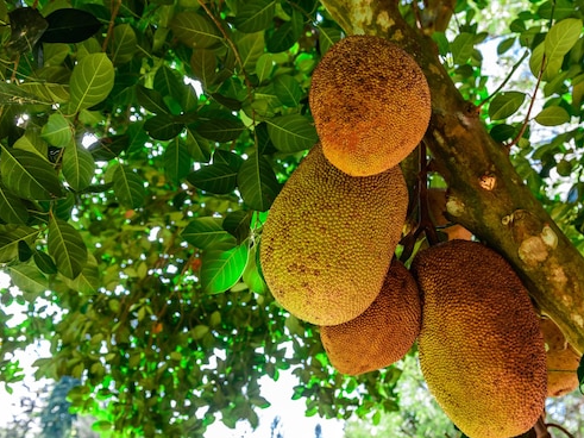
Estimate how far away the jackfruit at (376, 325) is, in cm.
91.8
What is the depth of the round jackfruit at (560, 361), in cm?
119.3
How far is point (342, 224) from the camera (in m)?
0.811
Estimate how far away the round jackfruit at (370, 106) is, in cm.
74.4
